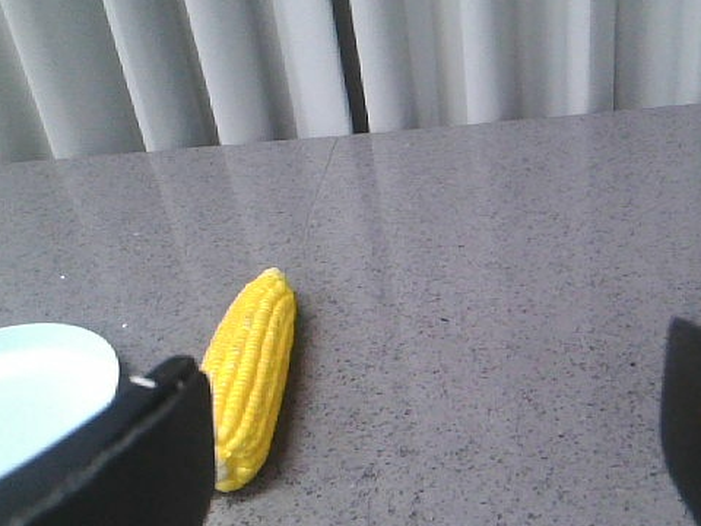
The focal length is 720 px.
### Please estimate the fingertips' distance from the plate near (38, 379). Round it.
That's about 17 in.

### need to line the fingers up with the cob near (246, 361), which way, left or right?
Easy: left.

### How far in front of the end effector tip, along its axis, is the cob near (246, 361)? Round it.
Close to 10 in.

